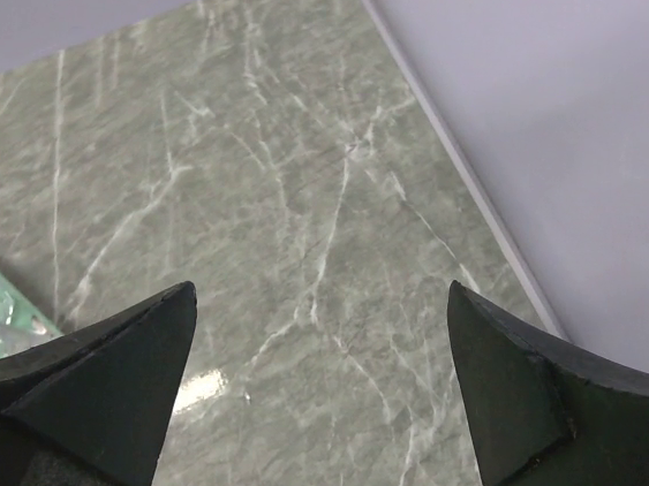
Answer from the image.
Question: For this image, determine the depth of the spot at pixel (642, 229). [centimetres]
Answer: 27.2 cm

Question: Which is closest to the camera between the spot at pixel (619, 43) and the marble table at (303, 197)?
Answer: the spot at pixel (619, 43)

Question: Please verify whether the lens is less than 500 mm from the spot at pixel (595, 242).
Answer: yes

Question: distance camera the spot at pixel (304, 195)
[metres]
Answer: 0.438 m

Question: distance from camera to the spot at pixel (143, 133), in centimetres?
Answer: 46.7 cm

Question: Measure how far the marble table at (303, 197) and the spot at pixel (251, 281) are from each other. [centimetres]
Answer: 9.4 cm

